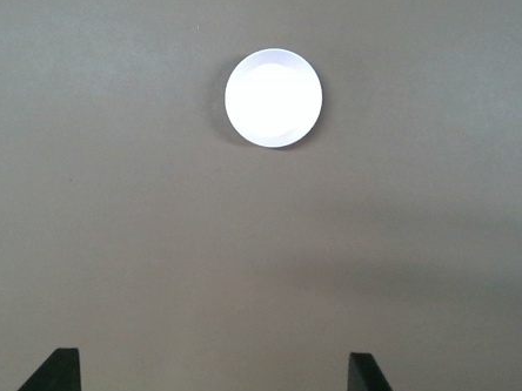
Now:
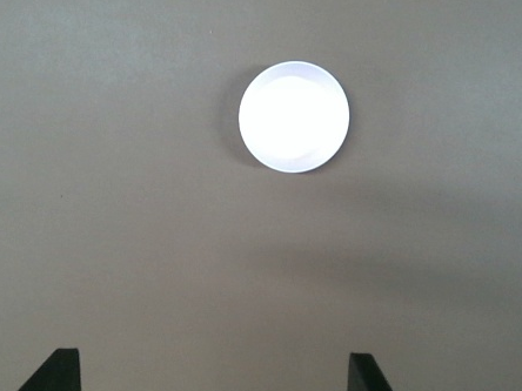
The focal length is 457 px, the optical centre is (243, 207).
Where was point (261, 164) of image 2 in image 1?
[247, 142]
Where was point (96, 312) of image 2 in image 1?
[105, 285]
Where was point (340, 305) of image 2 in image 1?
[325, 269]
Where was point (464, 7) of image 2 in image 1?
out of view
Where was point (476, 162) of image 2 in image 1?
[440, 133]
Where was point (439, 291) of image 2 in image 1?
[414, 253]
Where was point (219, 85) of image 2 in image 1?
[207, 74]
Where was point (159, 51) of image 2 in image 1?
[153, 46]
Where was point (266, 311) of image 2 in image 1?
[258, 278]
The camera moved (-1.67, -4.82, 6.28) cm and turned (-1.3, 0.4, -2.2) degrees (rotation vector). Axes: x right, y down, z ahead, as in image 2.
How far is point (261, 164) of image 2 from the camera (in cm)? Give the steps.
Match in image 1: (247, 142)
Lens distortion: small
Without the rotation = (247, 142) rotated by (1.3, -0.4, 2.2) degrees = (247, 132)
Disparity in y = 132 - 164 = -32 px
Pixels from centre = 132 - 207 = -75 px
Depth = (focal length * move down - pixels from centre * move ahead) / disparity = (457 * (-4.82) - (-75) * 6.28) / (-32) = (-2202.74 - (-471)) / (-32) = -1731.74 / (-32) = 54.1 cm
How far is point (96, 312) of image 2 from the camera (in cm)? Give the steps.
Match in image 1: (105, 285)
Lens distortion: small
Without the rotation = (105, 285) rotated by (1.3, -0.4, 2.2) degrees = (99, 269)
Disparity in y = 269 - 312 = -43 px
Pixels from centre = 269 - 207 = 62 px
Depth = (focal length * move down - pixels from centre * move ahead) / disparity = (457 * (-4.82) - 62 * 6.28) / (-43) = (-2202.74 - 389.36) / (-43) = -2592.1 / (-43) = 60.3 cm
